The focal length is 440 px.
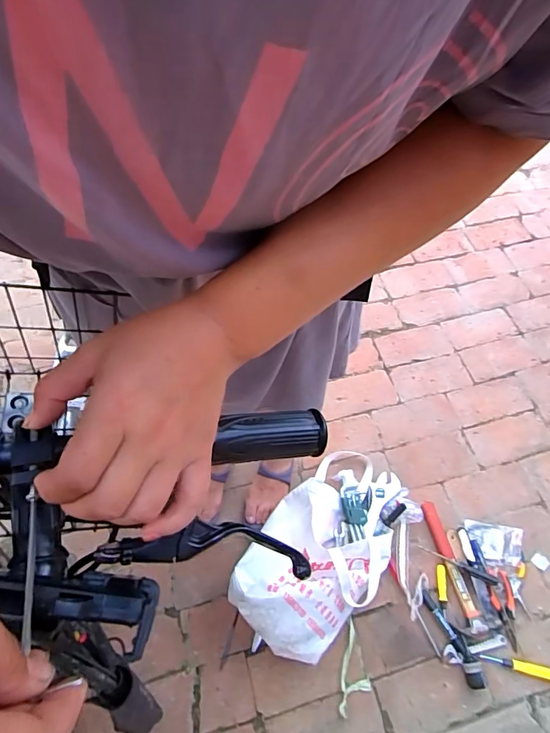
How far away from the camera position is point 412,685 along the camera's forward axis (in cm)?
98.1

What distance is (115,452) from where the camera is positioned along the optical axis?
0.218 m

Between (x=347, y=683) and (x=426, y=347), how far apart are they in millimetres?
964

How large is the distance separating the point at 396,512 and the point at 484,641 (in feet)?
1.076

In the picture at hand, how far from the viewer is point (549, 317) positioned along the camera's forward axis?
1.584 metres

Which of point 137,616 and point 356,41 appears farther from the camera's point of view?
point 137,616

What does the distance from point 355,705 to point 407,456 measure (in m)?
0.594

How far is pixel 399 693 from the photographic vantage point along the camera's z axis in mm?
973

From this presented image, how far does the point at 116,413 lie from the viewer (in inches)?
8.48

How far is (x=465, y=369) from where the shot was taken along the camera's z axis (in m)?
1.415

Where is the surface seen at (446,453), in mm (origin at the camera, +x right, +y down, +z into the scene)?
(484, 247, 1249)

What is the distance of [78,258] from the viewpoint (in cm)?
23.4

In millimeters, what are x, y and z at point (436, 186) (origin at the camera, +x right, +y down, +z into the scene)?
(90, -101, 247)

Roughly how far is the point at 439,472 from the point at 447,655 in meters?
0.431

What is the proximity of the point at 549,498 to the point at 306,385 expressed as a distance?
38.79 inches

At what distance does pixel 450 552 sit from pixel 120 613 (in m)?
1.079

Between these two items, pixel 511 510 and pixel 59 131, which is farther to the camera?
pixel 511 510

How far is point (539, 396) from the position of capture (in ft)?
4.494

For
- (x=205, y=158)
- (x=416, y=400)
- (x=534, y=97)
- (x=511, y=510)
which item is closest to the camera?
(x=205, y=158)

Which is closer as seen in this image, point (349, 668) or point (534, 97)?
point (534, 97)

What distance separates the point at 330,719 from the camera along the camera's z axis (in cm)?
93.8

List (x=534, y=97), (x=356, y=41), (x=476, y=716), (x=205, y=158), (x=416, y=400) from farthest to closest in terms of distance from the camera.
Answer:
(x=416, y=400), (x=476, y=716), (x=534, y=97), (x=205, y=158), (x=356, y=41)

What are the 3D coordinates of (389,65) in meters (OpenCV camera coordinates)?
(0.040, -0.106, 0.155)
